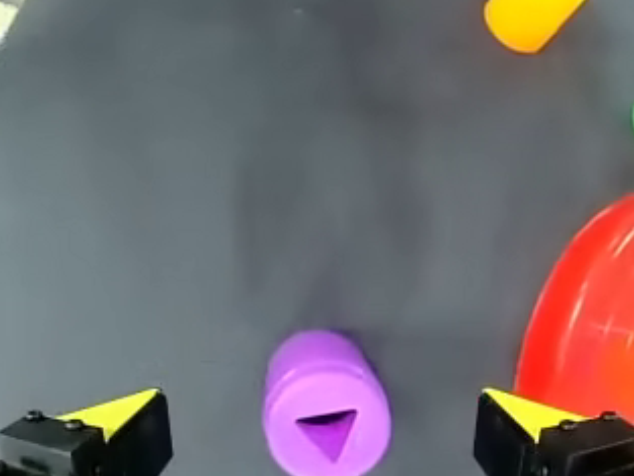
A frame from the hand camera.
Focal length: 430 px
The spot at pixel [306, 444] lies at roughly 9.1 cm from the camera.
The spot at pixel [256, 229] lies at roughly 14.9 cm from the camera.
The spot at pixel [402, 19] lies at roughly 15.9 cm from the camera.
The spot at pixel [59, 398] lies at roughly 13.9 cm from the camera.
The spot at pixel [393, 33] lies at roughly 15.8 cm from the camera.
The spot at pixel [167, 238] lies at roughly 14.7 cm from the camera.
